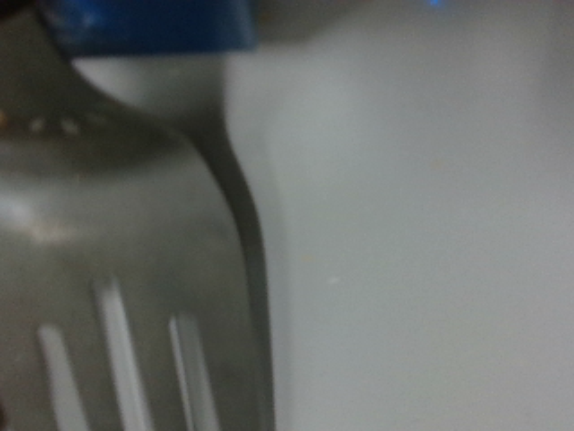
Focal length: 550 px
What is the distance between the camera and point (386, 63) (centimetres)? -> I'd estimate 7.2 cm.
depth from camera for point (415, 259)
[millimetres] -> Point (415, 259) sits about 83 mm away.
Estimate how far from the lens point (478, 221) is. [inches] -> Depth: 3.1 in.
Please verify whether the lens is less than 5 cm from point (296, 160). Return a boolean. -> False
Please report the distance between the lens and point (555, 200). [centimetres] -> 7.5 cm.
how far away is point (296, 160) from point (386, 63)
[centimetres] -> Straight line: 1.8 cm.
